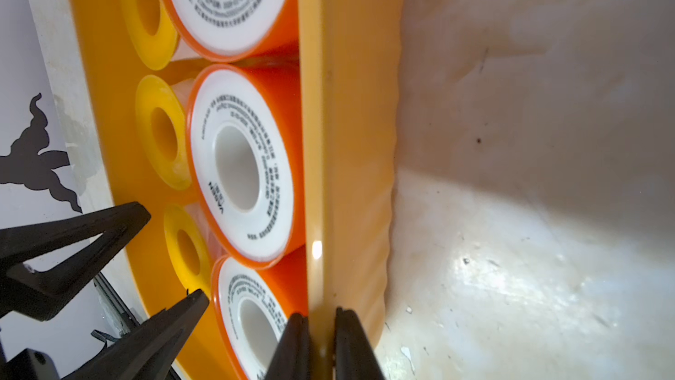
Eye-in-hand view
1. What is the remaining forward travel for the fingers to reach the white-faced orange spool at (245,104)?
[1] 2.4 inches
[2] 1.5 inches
2
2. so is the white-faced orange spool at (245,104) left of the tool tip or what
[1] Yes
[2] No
1
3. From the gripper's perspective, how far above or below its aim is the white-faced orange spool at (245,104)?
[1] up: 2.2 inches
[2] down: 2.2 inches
1
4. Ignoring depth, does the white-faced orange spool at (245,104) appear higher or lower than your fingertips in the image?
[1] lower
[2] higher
2
